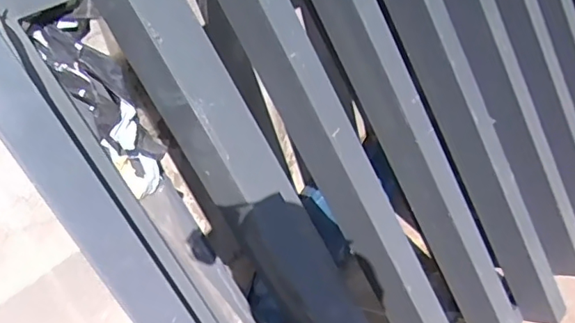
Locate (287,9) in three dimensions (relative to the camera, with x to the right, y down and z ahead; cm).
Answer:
(0.1, -24.8, 87.4)

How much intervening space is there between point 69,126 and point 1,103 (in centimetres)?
10.6

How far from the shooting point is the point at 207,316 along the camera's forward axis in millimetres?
880

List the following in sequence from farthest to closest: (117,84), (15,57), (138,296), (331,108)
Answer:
(331,108), (117,84), (138,296), (15,57)

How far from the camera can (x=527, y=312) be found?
144.8 cm

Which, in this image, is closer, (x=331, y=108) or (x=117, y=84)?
(x=117, y=84)

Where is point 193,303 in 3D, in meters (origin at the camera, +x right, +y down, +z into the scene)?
(-0.150, 0.231, 0.864)

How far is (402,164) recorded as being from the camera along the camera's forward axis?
3.857 ft

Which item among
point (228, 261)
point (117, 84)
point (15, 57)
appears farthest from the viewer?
point (228, 261)

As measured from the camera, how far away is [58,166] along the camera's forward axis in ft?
2.277

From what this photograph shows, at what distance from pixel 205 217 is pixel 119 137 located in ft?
2.729

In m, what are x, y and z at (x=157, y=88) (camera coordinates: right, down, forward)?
(-0.209, -0.119, 0.881)

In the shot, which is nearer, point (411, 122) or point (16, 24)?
point (16, 24)

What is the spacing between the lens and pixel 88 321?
1.507 metres

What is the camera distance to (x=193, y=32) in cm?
90.9

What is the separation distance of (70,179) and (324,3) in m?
0.612

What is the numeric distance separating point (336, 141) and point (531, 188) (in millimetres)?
887

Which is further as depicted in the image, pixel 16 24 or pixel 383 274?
pixel 383 274

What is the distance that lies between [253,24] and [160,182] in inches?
12.26

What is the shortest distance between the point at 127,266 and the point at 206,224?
0.912 m

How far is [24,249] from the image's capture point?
1263 mm

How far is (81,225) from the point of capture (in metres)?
0.722

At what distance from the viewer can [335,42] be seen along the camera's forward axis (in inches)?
43.06
